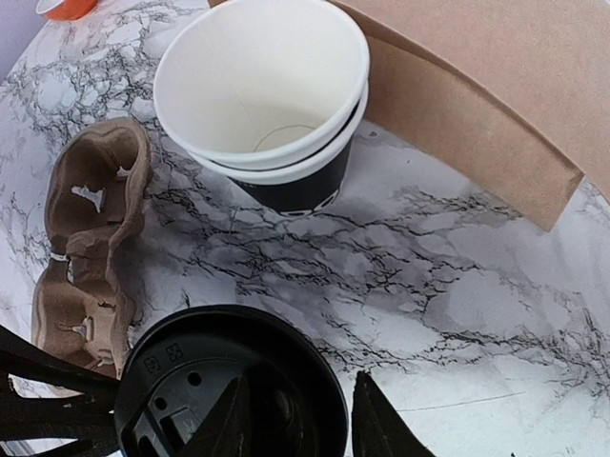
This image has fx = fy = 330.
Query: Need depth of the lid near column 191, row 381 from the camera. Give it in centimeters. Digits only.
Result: 9.4
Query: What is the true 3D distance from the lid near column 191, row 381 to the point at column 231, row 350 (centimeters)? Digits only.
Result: 1.9
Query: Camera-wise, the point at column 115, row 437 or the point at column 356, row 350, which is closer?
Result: point at column 115, row 437
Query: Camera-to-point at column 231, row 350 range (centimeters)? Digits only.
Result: 9.3
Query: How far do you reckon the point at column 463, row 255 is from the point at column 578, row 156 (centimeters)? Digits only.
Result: 10.3
